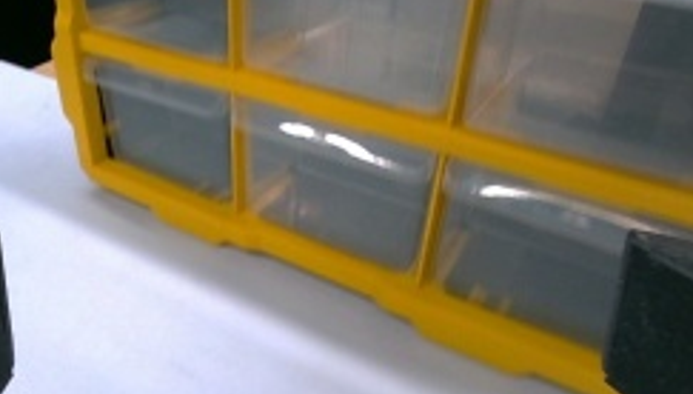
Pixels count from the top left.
Could you work out the distance between the spot at 449,167 and the spot at 577,29, in inches? Digits only. Answer: 3
distance from camera to the spot at 523,381, in inches? Digits only. Answer: 13
i need the depth for the spot at 449,167
Give it in inches. Digits only. Answer: 12
Estimate, in the real 3D scene, the distance from the spot at 246,272 to the spot at 460,172. Give it in inches. Digits only. Answer: 6
dist the spot at 58,349 to the spot at 523,381, in inches? Digits only. Answer: 9
Could you estimate how far the spot at 577,29 is from the camera, in inches? Digits only. Answer: 10
